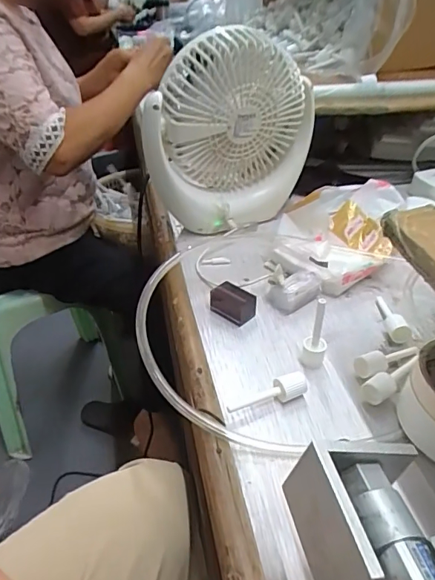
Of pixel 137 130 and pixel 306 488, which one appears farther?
pixel 137 130

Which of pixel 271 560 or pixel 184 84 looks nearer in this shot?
pixel 271 560

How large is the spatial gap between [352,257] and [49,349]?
3.804 feet

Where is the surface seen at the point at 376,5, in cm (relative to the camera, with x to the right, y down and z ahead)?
(23.4, -41.8, 67.5)

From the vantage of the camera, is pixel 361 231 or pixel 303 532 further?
pixel 361 231

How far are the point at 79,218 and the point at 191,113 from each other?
18.38 inches

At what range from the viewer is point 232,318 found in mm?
429

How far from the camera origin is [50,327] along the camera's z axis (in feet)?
4.650

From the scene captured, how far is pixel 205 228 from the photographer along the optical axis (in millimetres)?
562

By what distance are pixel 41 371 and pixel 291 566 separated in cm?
121.9

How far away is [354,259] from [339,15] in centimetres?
54.4

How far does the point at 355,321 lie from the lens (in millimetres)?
440

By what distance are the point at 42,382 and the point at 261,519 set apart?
114.1cm

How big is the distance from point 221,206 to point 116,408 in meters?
0.814

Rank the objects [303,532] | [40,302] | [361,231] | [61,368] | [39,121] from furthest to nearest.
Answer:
[61,368], [40,302], [39,121], [361,231], [303,532]

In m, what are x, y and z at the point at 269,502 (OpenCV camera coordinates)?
(0.032, 0.133, 0.288)

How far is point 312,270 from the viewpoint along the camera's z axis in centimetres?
45.1

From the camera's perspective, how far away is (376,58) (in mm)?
644

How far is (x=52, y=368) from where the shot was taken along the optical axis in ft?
4.375

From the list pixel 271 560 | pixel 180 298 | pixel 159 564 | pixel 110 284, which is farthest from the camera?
pixel 110 284

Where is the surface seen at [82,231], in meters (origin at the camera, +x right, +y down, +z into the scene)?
(-0.273, -0.118, 0.930)

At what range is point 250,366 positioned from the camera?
38.0 cm

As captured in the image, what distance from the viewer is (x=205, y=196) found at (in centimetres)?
55.8
